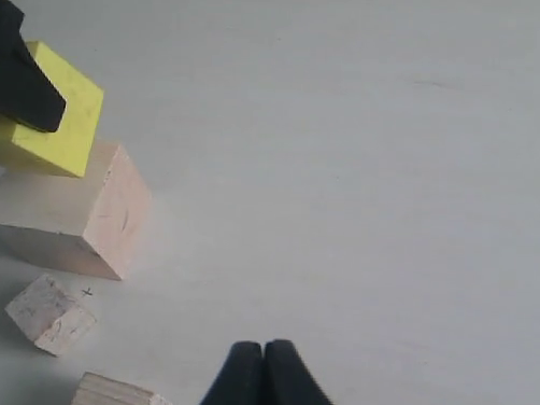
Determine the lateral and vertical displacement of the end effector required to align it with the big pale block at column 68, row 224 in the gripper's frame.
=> left 12.6 centimeters, down 4.7 centimeters
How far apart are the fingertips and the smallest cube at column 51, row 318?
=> 29.6 centimeters
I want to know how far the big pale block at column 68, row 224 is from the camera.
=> 36.1 centimeters
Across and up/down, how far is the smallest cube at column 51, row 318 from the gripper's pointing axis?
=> left 14.4 centimeters, down 11.4 centimeters
